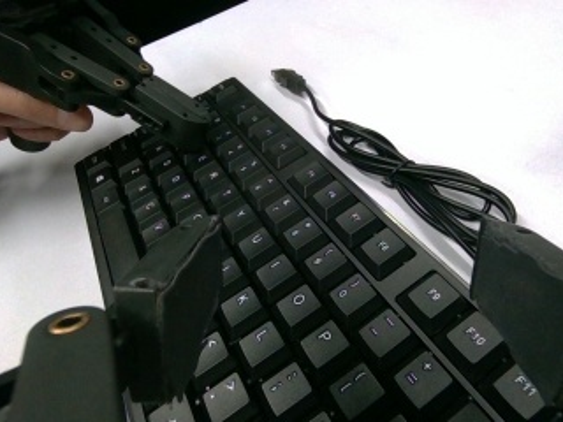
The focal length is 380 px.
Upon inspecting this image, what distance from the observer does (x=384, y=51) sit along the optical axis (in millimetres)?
285

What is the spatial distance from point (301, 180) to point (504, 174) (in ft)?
0.33

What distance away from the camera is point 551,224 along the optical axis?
15.7 centimetres

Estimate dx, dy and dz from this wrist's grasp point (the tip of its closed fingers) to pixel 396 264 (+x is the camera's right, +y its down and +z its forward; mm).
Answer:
(28, 12, 35)

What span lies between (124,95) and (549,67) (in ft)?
0.81

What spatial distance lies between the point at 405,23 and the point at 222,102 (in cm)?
16.6

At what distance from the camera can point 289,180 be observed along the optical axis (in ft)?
0.64

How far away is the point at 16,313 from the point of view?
0.21 meters

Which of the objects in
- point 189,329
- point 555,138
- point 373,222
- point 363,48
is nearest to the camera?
point 189,329

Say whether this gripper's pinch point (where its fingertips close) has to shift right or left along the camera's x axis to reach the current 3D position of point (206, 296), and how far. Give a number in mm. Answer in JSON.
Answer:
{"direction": "left", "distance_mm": 33}

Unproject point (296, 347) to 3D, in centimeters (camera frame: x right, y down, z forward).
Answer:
(0.6, 4.9, 13.8)

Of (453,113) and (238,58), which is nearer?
(453,113)

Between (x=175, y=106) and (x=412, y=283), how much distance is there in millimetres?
152

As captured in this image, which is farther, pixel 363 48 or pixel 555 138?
pixel 363 48

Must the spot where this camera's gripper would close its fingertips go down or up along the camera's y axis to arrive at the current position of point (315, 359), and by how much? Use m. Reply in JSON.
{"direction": "down", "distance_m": 0.042}

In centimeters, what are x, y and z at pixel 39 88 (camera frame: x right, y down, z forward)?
(-12.0, -6.1, 19.9)

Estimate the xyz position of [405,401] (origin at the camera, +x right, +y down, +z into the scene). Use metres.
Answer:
(0.038, 0.059, 0.114)

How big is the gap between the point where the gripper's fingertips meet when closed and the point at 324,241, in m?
0.05

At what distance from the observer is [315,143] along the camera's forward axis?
9.36 inches

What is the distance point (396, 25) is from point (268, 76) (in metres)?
0.11

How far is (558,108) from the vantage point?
0.653 feet

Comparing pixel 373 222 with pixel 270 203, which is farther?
pixel 270 203

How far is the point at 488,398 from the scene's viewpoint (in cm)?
10.9

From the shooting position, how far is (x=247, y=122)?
0.23 m

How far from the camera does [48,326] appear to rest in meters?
0.06

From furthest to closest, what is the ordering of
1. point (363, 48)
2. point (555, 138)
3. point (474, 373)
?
point (363, 48) → point (555, 138) → point (474, 373)

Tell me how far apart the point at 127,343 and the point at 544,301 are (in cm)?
7.5
